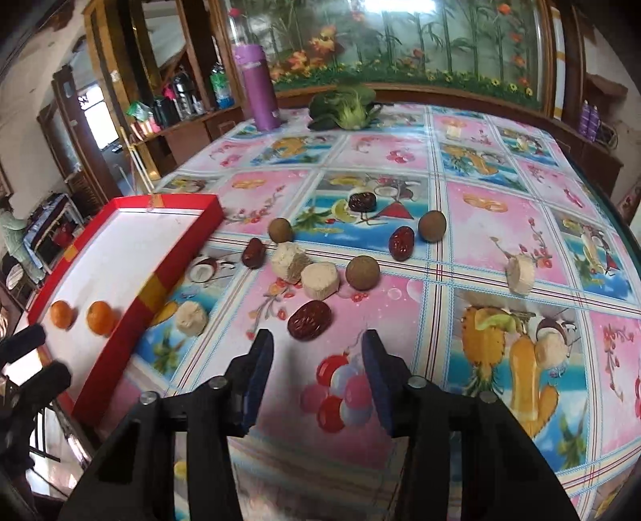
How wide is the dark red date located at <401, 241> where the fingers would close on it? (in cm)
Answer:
Close to 1.9 centimeters.
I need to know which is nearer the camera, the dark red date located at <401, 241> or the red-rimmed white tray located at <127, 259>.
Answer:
The dark red date is closer to the camera.
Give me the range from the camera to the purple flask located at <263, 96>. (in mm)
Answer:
434 millimeters, roughly.
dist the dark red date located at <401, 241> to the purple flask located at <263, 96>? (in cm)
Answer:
Looks like 48.0 centimeters.
